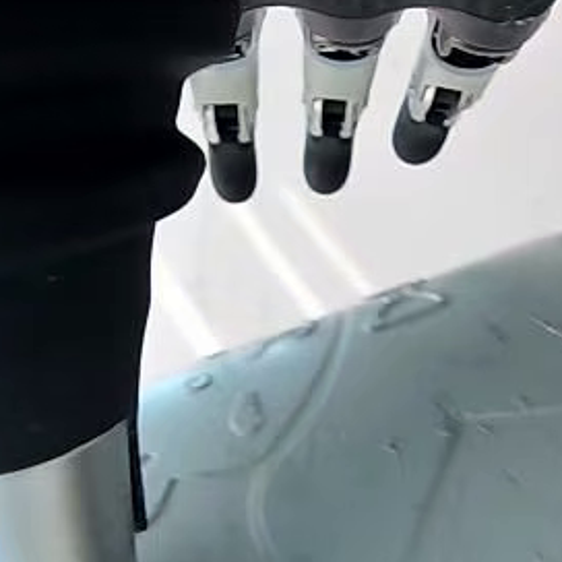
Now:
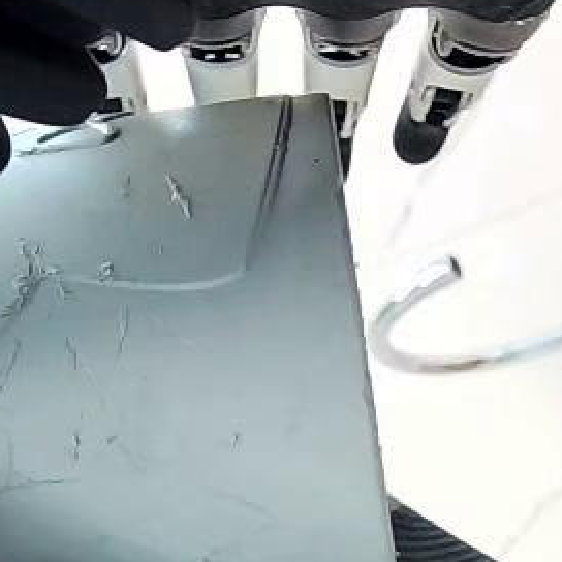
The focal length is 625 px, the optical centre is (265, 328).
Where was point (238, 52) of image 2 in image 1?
on the gripper
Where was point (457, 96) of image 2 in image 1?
on the gripper
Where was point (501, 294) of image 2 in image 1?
out of view
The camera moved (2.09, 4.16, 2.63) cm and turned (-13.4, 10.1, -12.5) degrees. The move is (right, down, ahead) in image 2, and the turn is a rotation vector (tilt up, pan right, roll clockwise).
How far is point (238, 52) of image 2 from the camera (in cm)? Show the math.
Same point in image 1: it moves with the camera, so can't triangulate
Estimated depth ≈ 13.8 cm
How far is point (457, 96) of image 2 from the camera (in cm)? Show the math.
Same point in image 1: it moves with the camera, so can't triangulate
Estimated depth ≈ 13.9 cm
